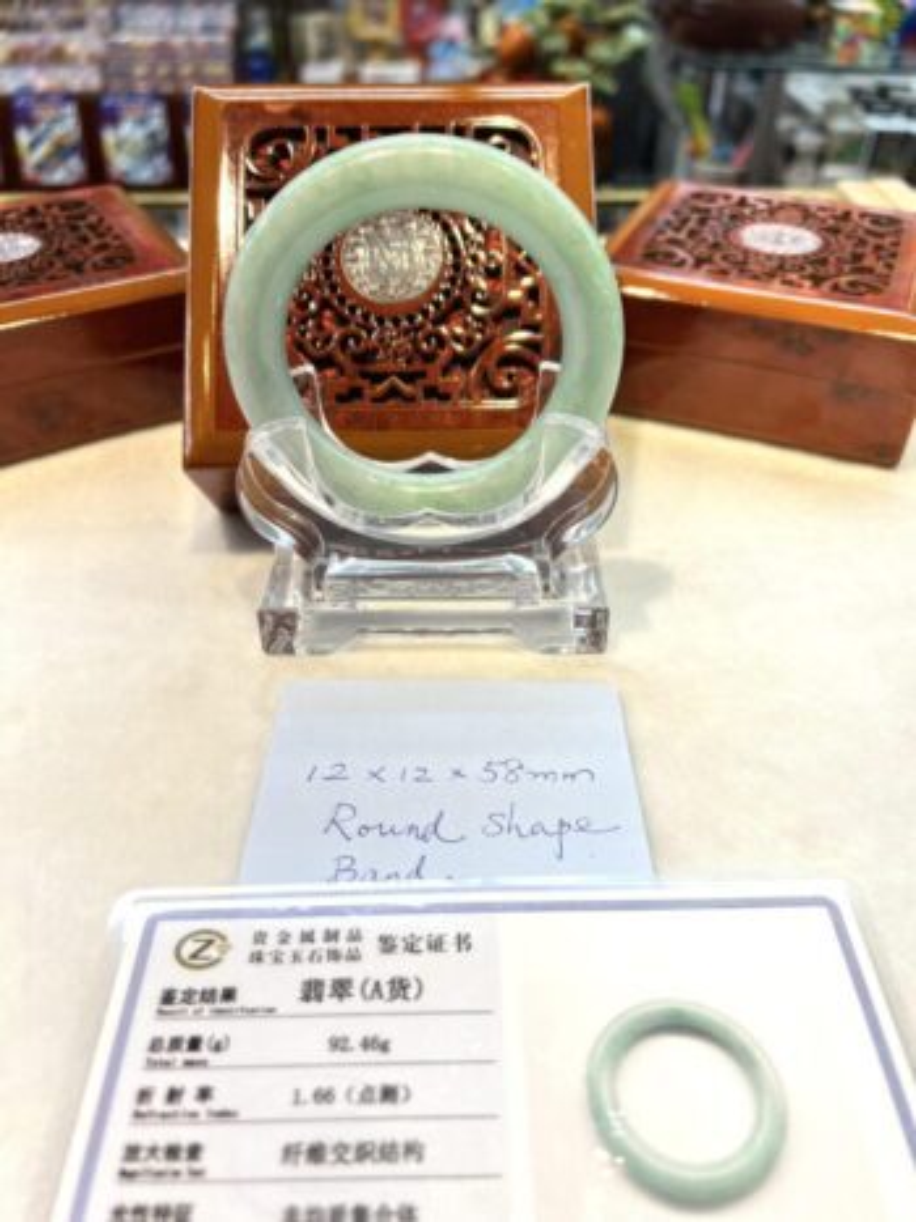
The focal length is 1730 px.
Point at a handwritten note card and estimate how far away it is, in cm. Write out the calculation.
Position in the image: (446, 783)
Opposite edges: (263, 788), (634, 783)
Apparent span = sqrt((634 - 263)^2 + (788 - 783)^2) = 371 px
True span: about 7.4 cm
Distance = focal length * true span / apparent span = 1730 * 7.4 / 371 = 34.5 cm
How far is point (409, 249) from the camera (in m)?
0.40
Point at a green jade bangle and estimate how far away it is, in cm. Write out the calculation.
Position in the image: (446, 192)
Opposite edges: (252, 228), (608, 406)
Apparent span = sqrt((608 - 252)^2 + (406 - 228)^2) = 398 px
True span: about 8.1 cm
Distance = focal length * true span / apparent span = 1730 * 8.1 / 398 = 35.2 cm
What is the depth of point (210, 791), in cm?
34.5
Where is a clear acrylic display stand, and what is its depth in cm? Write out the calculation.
Position in the image: (433, 550)
Opposite edges: (249, 522), (595, 548)
Apparent span = sqrt((595 - 249)^2 + (548 - 522)^2) = 347 px
True span: about 7.5 cm
Distance = focal length * true span / apparent span = 1730 * 7.5 / 347 = 37.4 cm
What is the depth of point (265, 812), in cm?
33.9
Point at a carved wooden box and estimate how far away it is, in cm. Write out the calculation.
Position in the image: (349, 307)
Opposite edges: (197, 480), (553, 87)
Apparent span = sqrt((553 - 197)^2 + (480 - 87)^2) = 530 px
True span: about 12.3 cm
Distance = focal length * true span / apparent span = 1730 * 12.3 / 530 = 40.1 cm
